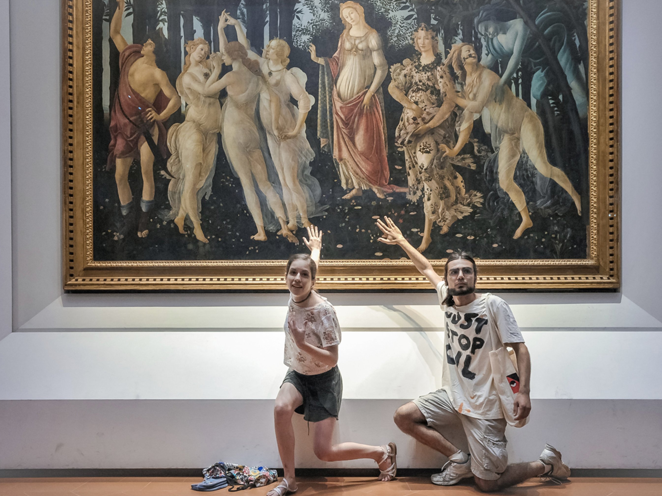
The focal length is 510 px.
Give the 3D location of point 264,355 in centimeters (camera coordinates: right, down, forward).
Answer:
(-50, 80, 384)

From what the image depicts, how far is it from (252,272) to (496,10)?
2.81 metres

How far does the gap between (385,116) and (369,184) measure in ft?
1.83

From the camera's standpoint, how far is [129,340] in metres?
3.92

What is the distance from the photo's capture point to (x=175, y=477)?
359 centimetres

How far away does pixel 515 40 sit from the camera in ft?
13.1

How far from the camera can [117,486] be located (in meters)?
3.44

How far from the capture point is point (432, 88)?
4022 millimetres

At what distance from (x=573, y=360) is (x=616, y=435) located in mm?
556

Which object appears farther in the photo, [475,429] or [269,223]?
[269,223]

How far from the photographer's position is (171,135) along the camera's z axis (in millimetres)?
4078

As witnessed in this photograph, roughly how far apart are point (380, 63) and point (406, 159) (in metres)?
0.78

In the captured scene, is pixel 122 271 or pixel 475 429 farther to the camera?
pixel 122 271

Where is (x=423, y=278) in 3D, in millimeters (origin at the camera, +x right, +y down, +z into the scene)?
(719, 238, 3979)

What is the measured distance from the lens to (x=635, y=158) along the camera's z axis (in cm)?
396

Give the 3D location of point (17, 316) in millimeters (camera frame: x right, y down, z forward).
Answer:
(-2467, 538, 4029)

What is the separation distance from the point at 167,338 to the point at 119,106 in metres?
1.88

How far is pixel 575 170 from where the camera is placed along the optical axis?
157 inches

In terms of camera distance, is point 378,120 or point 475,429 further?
point 378,120

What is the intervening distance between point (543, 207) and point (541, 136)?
1.83 ft

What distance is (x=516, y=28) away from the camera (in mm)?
3981
